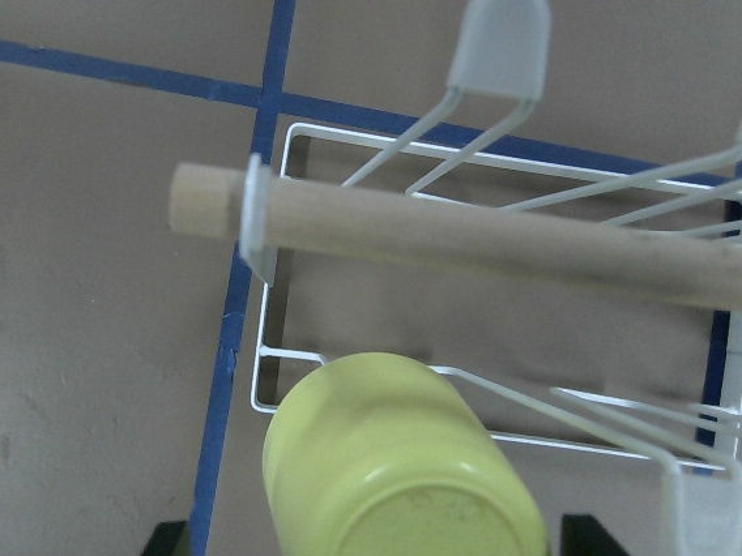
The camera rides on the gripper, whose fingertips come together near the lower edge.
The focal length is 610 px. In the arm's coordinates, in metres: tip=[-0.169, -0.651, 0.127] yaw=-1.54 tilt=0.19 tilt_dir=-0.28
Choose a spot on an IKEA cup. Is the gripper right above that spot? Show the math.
IKEA cup: at (409, 525)
Spot straight below the gripper: (371, 531)
Gap right in the picture ~ 0.004 m
Gap up in the picture ~ 0.011 m
Picture right, in the arm's axes = (cos(yaw), sin(yaw)) = (cos(-1.54), sin(-1.54)) = (0.031, -1.000)
Picture up, in the arm's axes = (-sin(yaw), cos(yaw)) = (1.000, 0.031)
Move = gap right * picture right + gap up * picture up = 0.004 * (0.031, -1.000) + 0.011 * (1.000, 0.031) = (0.011, -0.004) m
New position = tip + move = (-0.169, -0.651) + (0.011, -0.004) = (-0.158, -0.655) m
Length of the move = sqrt(0.011**2 + (-0.004)**2) = 0.012 m
Lined up (within 0.02 m)? 0.012 < 0.02, so yes
